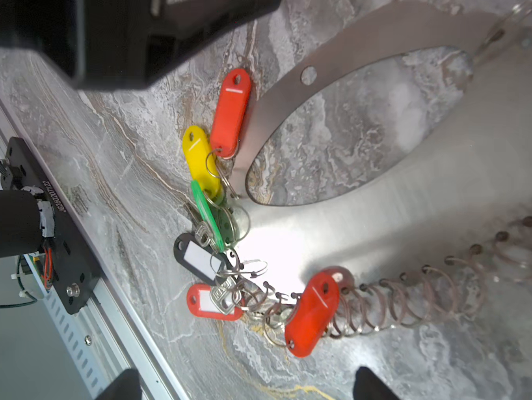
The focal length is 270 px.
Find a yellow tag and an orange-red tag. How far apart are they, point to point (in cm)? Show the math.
Yellow tag: pixel (195, 143), depth ~ 17.8 cm
Orange-red tag: pixel (237, 83), depth ~ 16.2 cm
Offset across the image ~ 4.1 cm
Depth offset = 17.8 - 16.2 = 1.6 cm
Total distance = sqrt(offset across the image**2 + depth offset**2) = sqrt(4.1**2 + 1.6**2) = 4.4 cm
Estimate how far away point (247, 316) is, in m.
0.18
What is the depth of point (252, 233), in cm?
16.9
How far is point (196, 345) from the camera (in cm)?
20.3
